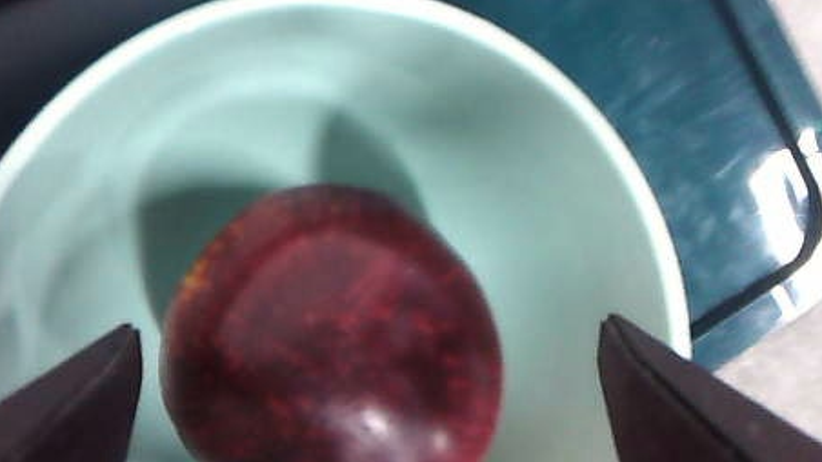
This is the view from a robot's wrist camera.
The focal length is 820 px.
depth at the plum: 5 inches.
